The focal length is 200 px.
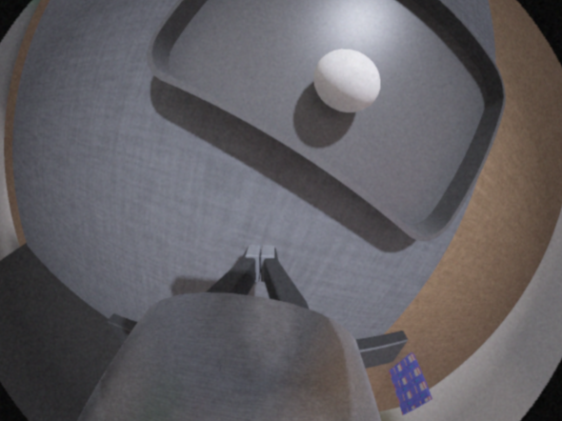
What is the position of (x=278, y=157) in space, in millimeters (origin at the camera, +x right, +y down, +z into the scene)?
(-2, -37, 136)

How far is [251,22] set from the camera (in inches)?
3.89

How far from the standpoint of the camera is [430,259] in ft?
0.535

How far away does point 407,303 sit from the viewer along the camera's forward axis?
7.20 inches

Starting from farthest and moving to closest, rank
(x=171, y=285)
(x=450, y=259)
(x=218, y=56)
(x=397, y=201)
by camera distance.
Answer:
(x=450, y=259) → (x=171, y=285) → (x=397, y=201) → (x=218, y=56)

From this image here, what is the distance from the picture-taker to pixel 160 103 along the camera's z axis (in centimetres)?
12.2

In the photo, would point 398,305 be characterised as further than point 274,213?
Yes

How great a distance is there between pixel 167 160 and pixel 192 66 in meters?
0.076

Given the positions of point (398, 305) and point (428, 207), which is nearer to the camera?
point (428, 207)

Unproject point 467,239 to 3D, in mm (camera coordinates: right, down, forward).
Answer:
(1349, 204, 996)

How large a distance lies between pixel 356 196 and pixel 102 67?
0.271 metres

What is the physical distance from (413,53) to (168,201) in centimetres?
23.8

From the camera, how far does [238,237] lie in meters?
0.158

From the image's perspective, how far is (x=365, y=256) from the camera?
0.162 m

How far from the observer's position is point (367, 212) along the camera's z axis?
148mm

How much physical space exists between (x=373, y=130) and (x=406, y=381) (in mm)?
2513

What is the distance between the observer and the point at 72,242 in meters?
0.173

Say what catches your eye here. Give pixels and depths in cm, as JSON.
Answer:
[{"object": "ball", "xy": [347, 80], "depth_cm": 8.2}, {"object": "tray", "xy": [373, 146], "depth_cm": 12.8}]
